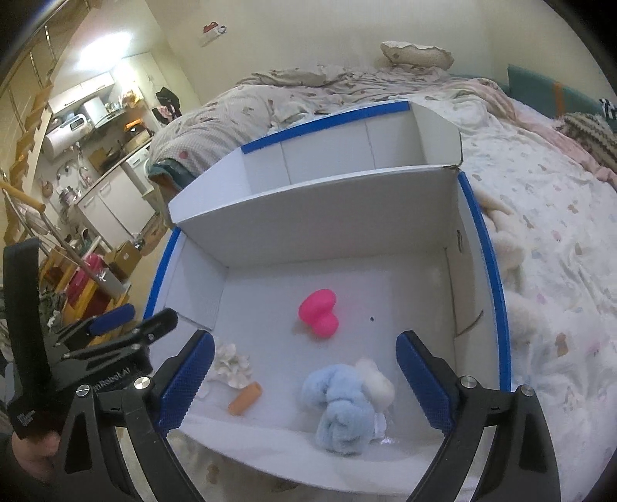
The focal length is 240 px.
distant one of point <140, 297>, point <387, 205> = Point <140, 297>
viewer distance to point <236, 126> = 64.2 centimeters
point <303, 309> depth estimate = 24.9 centimeters
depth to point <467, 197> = 14.5 centimeters
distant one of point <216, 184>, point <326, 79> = Point <326, 79>
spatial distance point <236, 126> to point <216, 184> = 41.8 centimeters
